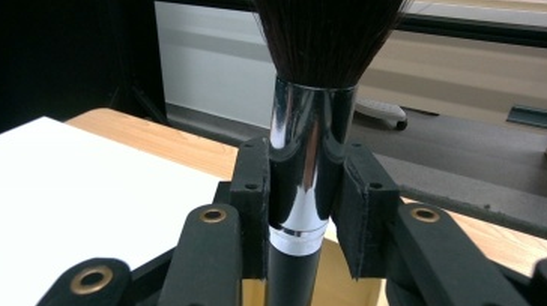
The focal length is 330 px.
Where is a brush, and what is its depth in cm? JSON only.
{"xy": [329, 5], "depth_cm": 6.2}
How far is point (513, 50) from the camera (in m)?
1.058
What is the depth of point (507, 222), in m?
1.220
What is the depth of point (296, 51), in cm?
7.0
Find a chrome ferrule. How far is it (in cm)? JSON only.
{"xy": [311, 116], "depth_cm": 7.6}
